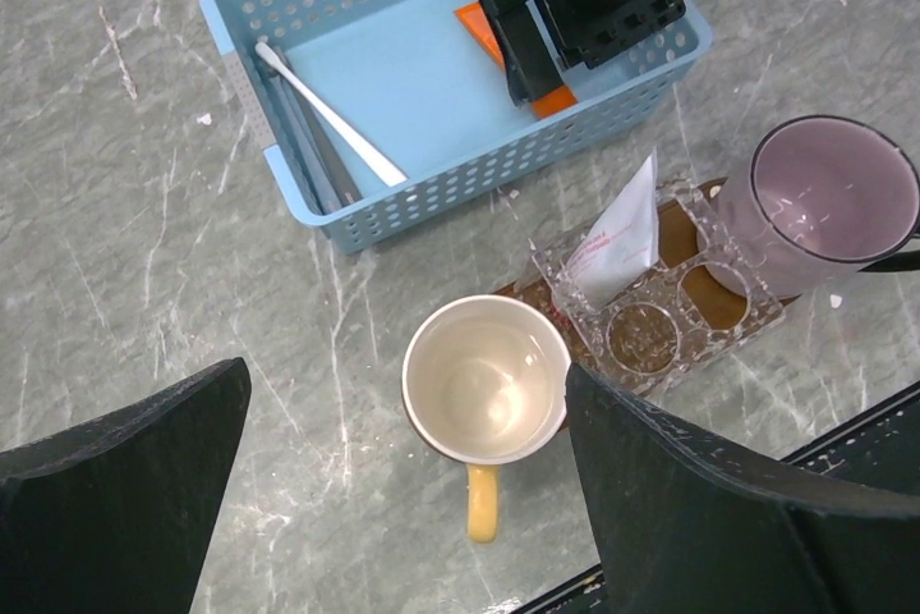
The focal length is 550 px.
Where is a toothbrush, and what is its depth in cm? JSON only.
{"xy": [382, 166], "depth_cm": 41.9}
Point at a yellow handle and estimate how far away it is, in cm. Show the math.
Position in the image: (479, 472)
Edges: (483, 466), (483, 543)
Apparent size = 543 - 466 = 77 px
True size ≈ 3.5 cm
Depth = focal length · true size / apparent size = 550 · 3.5 / 77 = 25.0 cm
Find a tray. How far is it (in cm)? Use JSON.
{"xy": [390, 58], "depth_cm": 45.7}
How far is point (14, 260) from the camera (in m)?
0.427
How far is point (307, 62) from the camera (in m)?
0.459
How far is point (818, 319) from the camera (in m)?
0.392
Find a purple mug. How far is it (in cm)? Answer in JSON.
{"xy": [818, 205], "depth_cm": 35.7}
